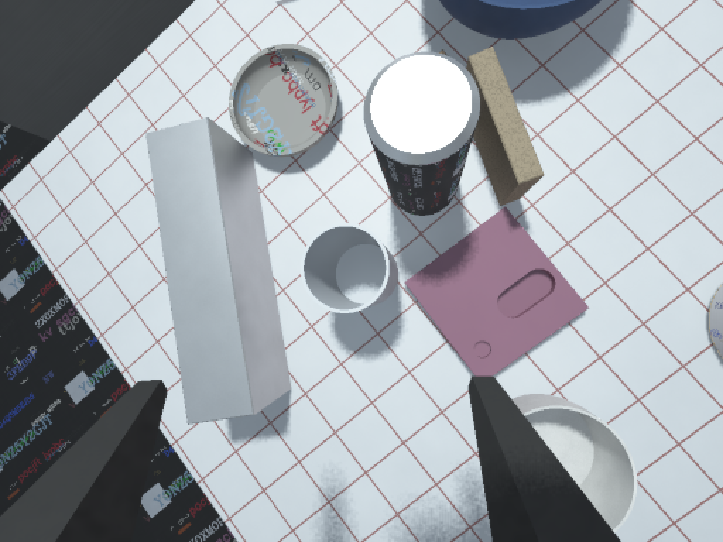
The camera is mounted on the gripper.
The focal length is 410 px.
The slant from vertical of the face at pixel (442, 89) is 90 deg.
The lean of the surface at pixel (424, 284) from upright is 90 deg.
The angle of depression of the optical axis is 80 deg.
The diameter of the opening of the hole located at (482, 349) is 1.2 cm.
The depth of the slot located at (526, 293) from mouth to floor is 0.9 cm.
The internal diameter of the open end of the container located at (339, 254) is 4.8 cm.
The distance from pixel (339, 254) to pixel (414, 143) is 14.2 cm.
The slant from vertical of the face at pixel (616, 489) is 2 deg.
